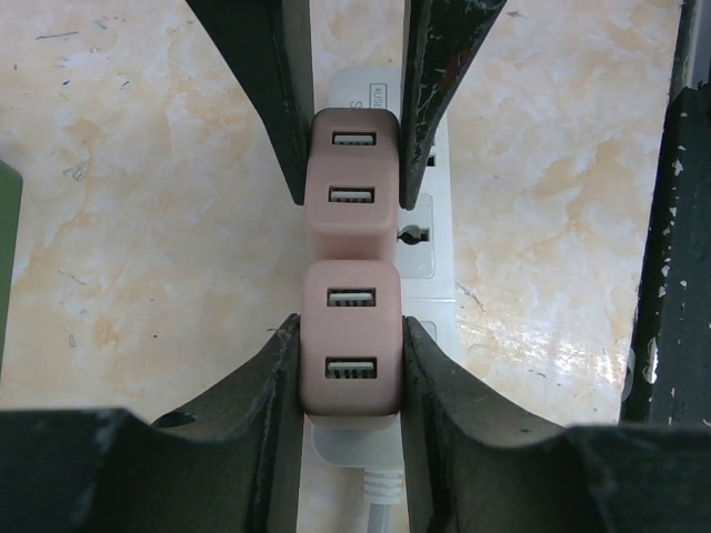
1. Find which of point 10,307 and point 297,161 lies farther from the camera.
point 10,307
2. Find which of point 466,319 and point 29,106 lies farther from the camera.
point 29,106
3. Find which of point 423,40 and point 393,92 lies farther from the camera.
point 393,92
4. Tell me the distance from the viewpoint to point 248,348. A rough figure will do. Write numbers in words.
twenty centimetres
